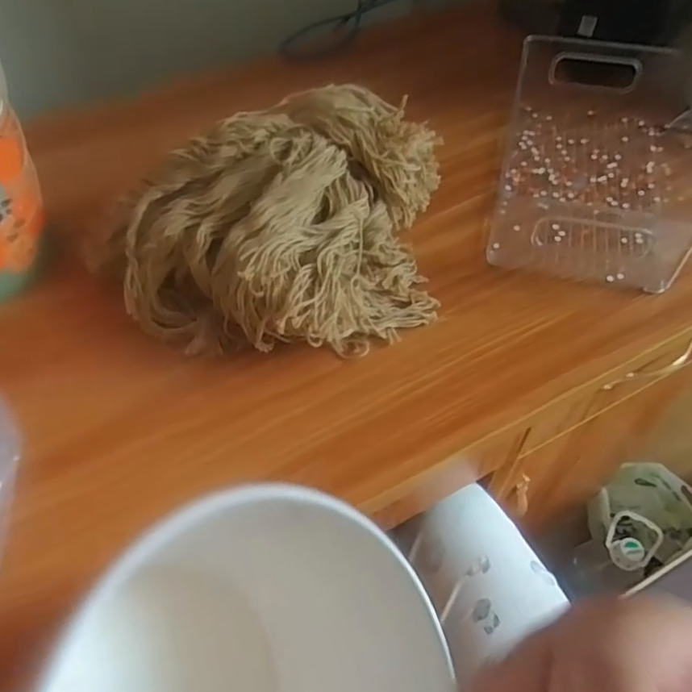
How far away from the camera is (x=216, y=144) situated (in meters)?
0.428

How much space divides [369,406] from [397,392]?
0.89 inches

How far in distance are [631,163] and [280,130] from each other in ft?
1.147

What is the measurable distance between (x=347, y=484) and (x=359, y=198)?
0.214 metres

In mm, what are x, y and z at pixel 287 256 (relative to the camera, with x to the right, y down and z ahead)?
(-41, -62, 402)

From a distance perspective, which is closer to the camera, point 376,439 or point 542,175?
point 376,439

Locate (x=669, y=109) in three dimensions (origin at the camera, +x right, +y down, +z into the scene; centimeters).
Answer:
(32.8, -24.0, 58.7)

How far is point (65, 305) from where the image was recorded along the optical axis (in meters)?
0.507

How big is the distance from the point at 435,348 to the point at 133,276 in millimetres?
233

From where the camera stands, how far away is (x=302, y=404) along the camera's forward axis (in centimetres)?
41.0

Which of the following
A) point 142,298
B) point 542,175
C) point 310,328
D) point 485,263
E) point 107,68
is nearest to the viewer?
point 310,328

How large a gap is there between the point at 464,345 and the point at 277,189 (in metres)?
0.180

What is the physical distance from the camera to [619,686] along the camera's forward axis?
0.475ft

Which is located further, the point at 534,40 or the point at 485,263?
the point at 534,40

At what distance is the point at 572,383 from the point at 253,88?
59.7 centimetres

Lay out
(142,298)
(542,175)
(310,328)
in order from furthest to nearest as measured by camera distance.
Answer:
1. (542,175)
2. (142,298)
3. (310,328)

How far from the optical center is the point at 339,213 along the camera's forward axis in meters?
0.428

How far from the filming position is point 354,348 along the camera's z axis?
1.419 feet

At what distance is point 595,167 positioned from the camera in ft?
1.823

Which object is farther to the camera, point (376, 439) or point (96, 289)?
point (96, 289)

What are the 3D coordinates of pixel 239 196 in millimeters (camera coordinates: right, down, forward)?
(-79, -111, 430)

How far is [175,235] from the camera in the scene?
43.0cm

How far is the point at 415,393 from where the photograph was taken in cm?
41.3
